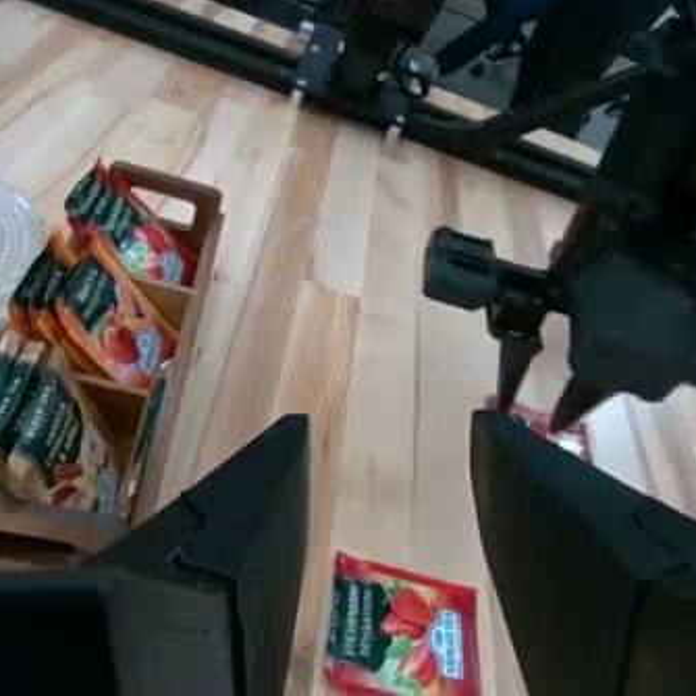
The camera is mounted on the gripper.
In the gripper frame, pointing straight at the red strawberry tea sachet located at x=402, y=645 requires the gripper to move down.
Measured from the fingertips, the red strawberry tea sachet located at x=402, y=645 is 236 mm away.
